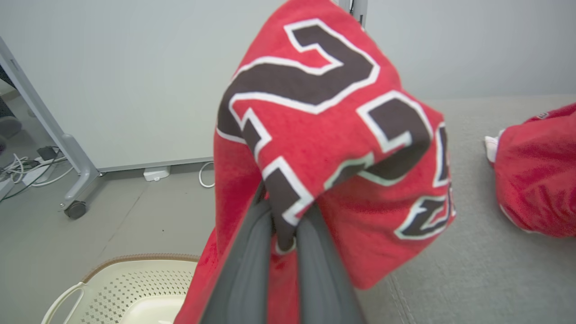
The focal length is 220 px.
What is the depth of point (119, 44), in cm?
60.3
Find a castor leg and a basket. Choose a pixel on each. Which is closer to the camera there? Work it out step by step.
Castor leg: at (74, 209), depth ≈ 73.5 cm
Basket: at (131, 288), depth ≈ 47.9 cm
Compare the depths: 47.9 < 73.5
Closer: basket
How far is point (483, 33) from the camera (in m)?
0.628
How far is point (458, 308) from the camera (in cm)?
16.8
